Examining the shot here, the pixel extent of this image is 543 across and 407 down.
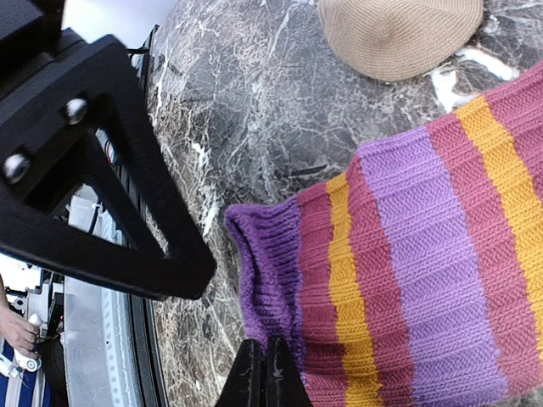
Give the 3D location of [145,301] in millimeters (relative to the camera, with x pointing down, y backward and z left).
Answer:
(71, -191, 86)

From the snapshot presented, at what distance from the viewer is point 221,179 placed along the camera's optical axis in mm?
152

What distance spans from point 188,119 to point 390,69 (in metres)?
0.154

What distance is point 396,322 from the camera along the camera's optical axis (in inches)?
2.54

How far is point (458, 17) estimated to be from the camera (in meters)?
0.065

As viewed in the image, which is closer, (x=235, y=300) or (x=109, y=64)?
(x=109, y=64)

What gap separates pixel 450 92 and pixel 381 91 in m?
0.026

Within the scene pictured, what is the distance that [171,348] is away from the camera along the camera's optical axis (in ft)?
0.506

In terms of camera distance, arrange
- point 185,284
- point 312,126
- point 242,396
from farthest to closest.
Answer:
1. point 312,126
2. point 185,284
3. point 242,396

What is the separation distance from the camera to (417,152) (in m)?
0.070

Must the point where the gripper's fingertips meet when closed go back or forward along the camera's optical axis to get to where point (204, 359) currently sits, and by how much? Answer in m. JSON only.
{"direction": "forward", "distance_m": 0.036}

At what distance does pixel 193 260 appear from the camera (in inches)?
3.40

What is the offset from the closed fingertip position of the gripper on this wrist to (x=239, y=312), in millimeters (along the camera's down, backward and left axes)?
(-5, -27, 11)

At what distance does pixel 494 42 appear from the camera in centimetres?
6.2

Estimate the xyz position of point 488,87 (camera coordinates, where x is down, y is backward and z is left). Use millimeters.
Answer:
(-35, -64, -67)

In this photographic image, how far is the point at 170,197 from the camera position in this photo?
81 millimetres

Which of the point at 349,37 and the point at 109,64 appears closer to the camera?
the point at 109,64

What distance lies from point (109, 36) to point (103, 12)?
0.539 meters

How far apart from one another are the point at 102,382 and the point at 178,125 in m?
0.277

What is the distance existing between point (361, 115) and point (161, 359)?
6.99 inches

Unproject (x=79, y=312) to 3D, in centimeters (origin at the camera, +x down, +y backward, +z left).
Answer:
(16.6, -36.3, 28.2)

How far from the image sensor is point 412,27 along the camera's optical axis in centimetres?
7.3

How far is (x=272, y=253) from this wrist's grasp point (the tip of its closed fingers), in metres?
0.036

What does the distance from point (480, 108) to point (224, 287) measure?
122 mm

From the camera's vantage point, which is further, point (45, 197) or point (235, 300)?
point (235, 300)

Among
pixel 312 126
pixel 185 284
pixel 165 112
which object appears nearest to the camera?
pixel 185 284

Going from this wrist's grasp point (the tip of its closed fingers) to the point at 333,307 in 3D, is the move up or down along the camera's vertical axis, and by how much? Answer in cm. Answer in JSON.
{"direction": "up", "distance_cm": 2.3}
